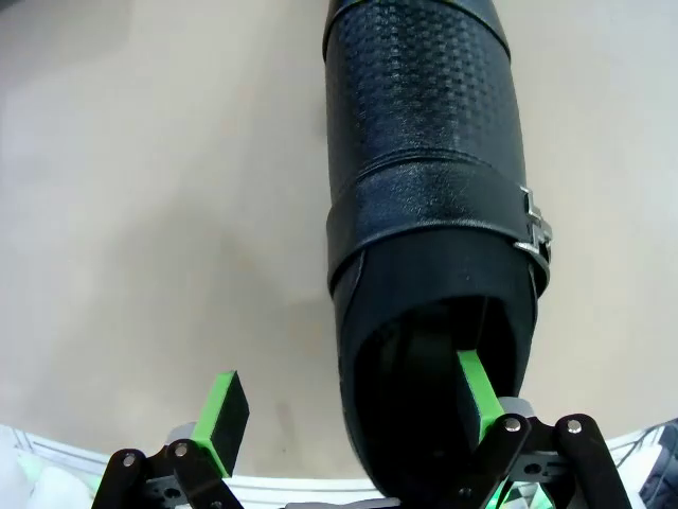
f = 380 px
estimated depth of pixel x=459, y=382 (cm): 11.9
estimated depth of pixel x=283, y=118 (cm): 17.4
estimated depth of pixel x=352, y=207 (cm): 11.3
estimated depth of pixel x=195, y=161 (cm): 17.9
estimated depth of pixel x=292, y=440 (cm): 22.7
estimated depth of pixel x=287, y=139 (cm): 17.7
